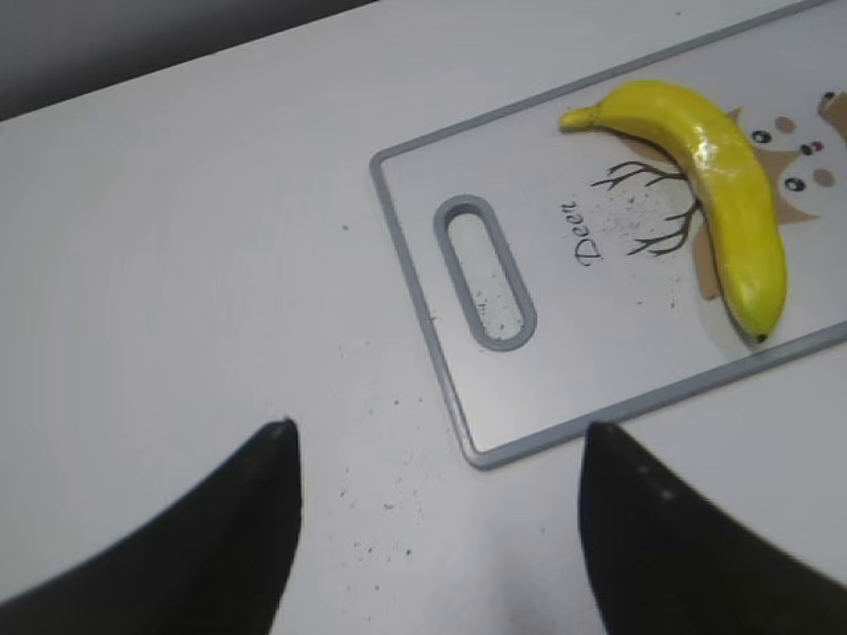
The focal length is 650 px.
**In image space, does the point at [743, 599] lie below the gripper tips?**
yes

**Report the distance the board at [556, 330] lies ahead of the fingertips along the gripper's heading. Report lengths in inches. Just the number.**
10

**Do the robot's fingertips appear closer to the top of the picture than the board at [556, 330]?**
no

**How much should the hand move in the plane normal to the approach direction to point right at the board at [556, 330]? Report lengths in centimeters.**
right by 7 / down by 8

